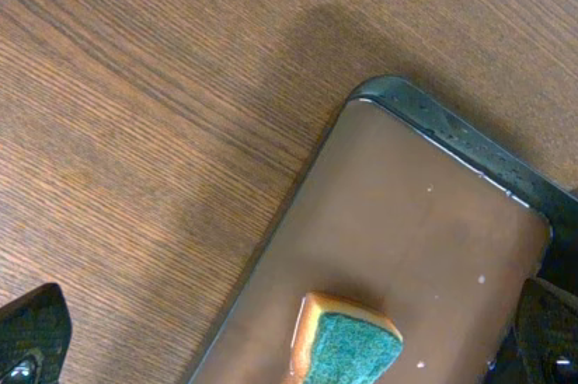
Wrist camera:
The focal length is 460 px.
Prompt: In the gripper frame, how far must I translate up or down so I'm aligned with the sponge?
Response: 5.1 inches down.

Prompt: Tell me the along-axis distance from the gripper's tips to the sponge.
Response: Roughly 3.8 inches.

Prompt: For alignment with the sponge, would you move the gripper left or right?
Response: Right.

